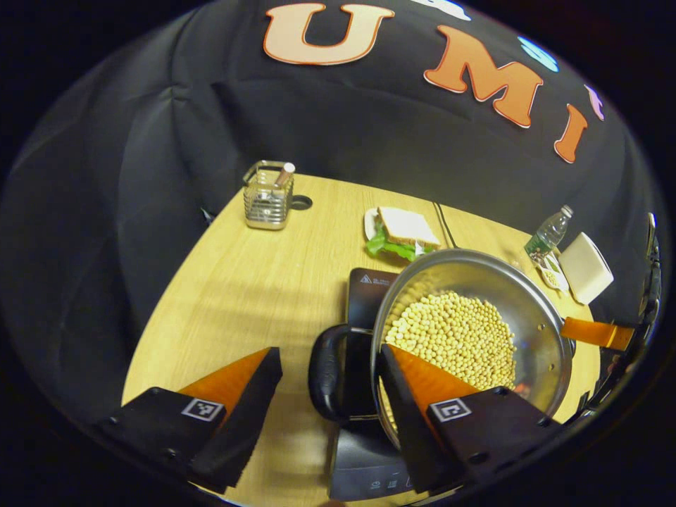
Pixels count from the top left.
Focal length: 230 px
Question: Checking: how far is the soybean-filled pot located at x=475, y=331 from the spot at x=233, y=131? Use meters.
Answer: Straight line: 0.797 meters.

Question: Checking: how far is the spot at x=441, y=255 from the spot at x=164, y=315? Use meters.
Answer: Straight line: 0.345 meters.

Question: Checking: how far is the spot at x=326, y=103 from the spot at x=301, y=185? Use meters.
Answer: Straight line: 0.282 meters.

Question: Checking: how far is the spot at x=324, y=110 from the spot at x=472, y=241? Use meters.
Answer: Straight line: 0.548 meters.

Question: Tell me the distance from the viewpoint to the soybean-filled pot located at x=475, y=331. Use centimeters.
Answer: 20.7 centimeters.

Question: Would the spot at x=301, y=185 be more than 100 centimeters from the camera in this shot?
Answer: No

